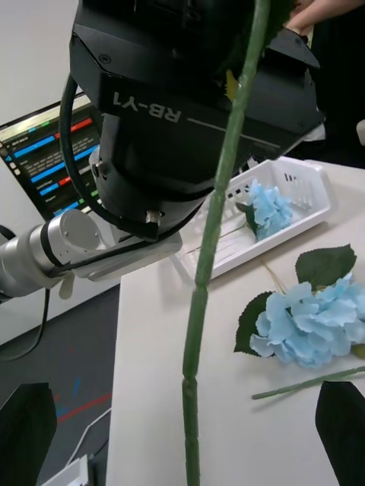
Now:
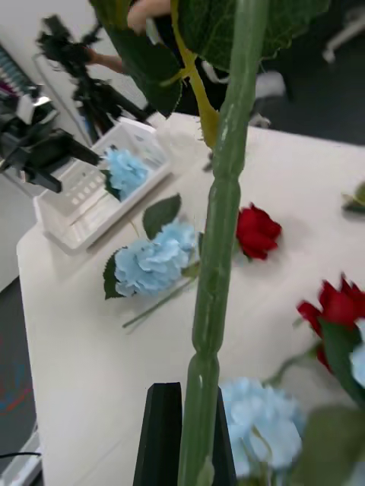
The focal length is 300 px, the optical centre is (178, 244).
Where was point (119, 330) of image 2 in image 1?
[244, 400]
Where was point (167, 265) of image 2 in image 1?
[334, 332]
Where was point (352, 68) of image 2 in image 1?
out of view
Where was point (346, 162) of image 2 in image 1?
out of view
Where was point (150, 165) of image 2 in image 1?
[295, 209]
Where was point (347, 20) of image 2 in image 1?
out of view
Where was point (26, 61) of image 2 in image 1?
hidden
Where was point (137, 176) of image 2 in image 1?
[282, 217]
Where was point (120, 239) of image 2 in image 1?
[249, 283]
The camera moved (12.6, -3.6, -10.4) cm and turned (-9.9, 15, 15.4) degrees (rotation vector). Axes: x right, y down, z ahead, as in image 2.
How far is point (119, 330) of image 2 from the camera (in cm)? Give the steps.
In image 1: (244, 400)
Lens distortion: small
Corrected for the turn = (244, 400) rotated by (9.9, -15, -15.4) degrees = (192, 325)
Parallax in x = 192 - 119 = 73 px
Pixels from centre = 192 - 178 = 14 px
Depth = (focal length * move right - pixels from centre * move ahead) / parallax = (300 * 12.6 - 14 * (-10.4)) / 73 = (3780 - (-145.6)) / 73 = 3925.6 / 73 = 53.8 cm
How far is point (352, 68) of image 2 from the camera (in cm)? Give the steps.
In image 1: out of view, so can't triangulate
Depth ≈ 188.4 cm
